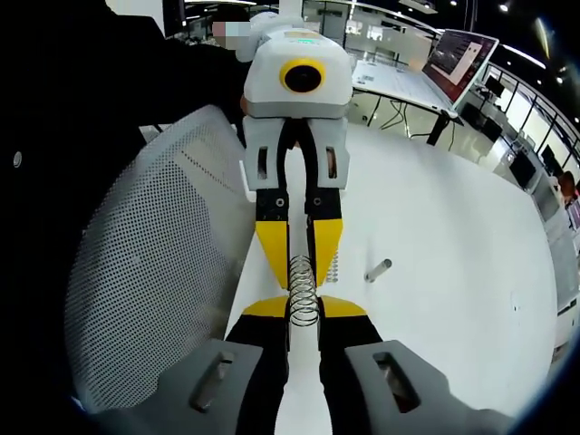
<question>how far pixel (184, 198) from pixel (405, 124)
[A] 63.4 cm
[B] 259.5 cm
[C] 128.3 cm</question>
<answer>[B]</answer>
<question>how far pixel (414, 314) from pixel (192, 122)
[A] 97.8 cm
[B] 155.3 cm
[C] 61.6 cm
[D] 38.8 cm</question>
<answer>[D]</answer>
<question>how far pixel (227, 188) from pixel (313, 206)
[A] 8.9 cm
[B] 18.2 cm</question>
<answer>[B]</answer>
